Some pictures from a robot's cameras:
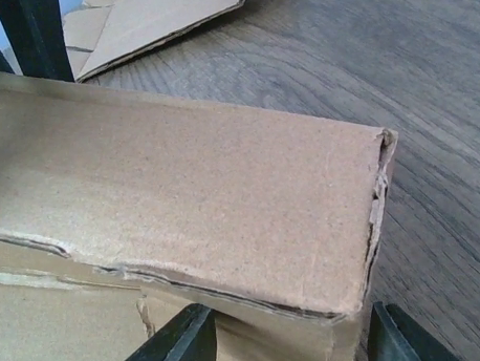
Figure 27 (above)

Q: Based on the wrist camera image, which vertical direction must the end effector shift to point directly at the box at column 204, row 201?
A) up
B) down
A
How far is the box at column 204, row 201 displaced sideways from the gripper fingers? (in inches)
0.8 inches to the left
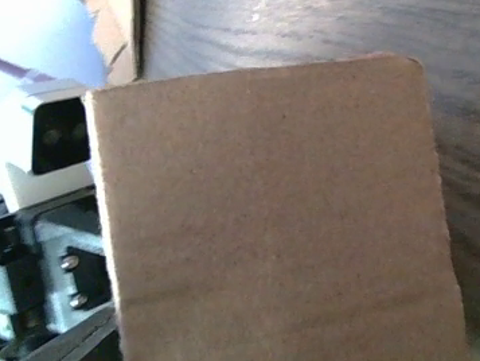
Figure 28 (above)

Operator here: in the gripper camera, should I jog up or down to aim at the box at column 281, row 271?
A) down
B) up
B
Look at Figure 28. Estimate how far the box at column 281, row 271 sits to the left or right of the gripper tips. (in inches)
0.3 inches to the left
